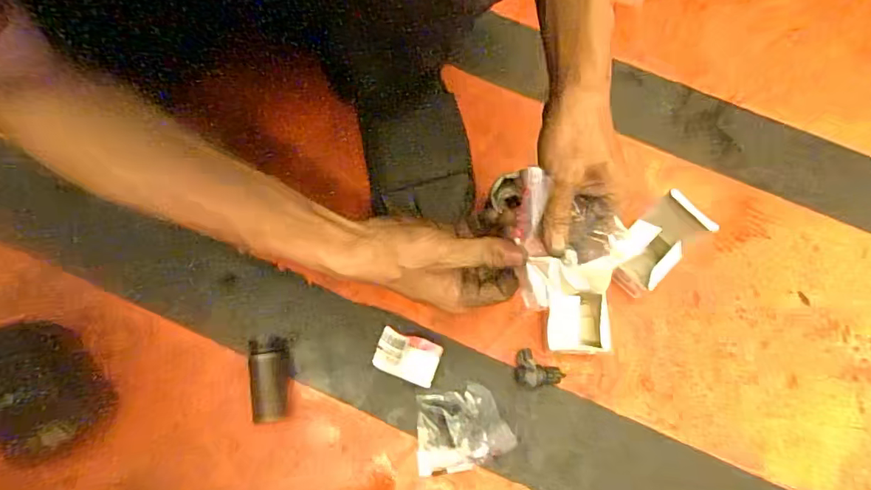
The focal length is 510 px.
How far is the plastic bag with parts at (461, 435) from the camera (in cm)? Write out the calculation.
Opposite edges: (416, 435), (515, 435)
Physical size ≈ 9.4 cm
Apparent size = 515 - 416 = 99 px
Distance = focal length * physical size / apparent size = 510 * 9.4 / 99 = 48.4 cm
